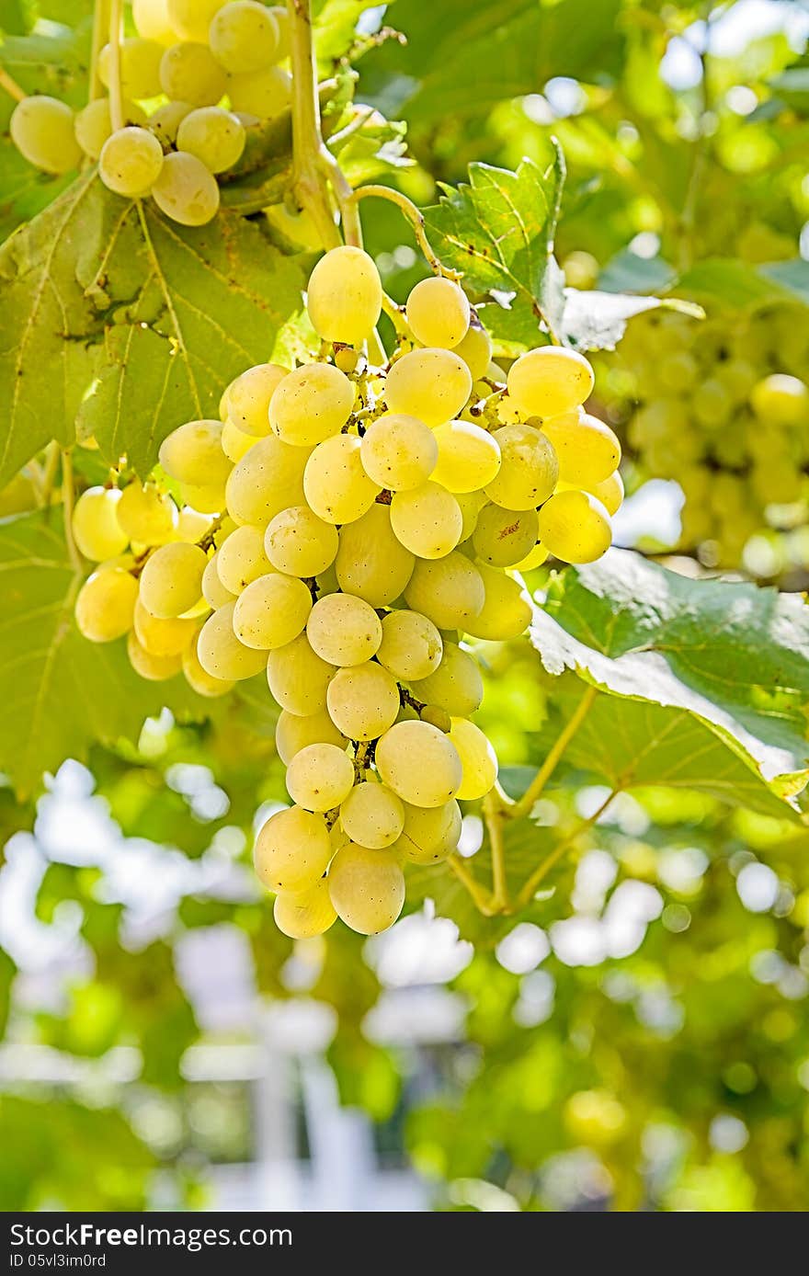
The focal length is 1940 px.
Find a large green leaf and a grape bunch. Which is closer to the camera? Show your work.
Large green leaf: pixel (506, 239), depth ~ 52.8 cm
Grape bunch: pixel (361, 573), depth ~ 45.0 cm
Compare the depths: 45.0 < 52.8
Closer: grape bunch
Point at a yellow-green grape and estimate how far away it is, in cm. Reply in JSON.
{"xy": [372, 559], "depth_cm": 45.0}
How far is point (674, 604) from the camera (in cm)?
58.1
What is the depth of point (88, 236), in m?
0.539
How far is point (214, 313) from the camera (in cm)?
53.5
